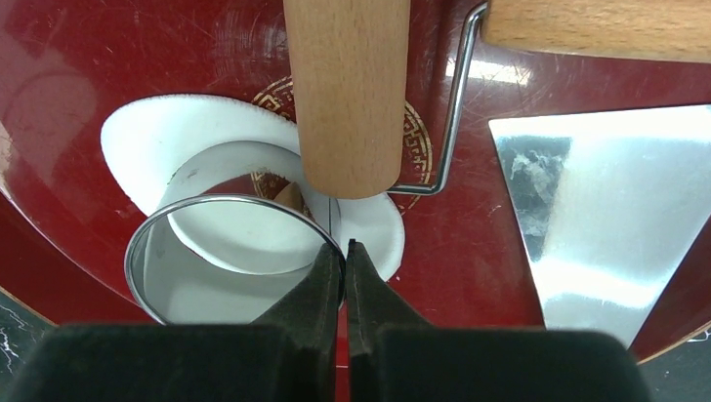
Find the depth of the spot at pixel (468, 167). Answer in cm.
14.8
Point to the wooden rolling pin.
(345, 65)
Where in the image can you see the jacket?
Not found.
The spot at pixel (23, 327) or the red plate at (52, 46), farther from camera?
spot at pixel (23, 327)
How far off is the spot at pixel (480, 317) from the metal scraper blade at (618, 192)? Answer in cm.
8.6
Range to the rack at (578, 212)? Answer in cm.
No rack visible.
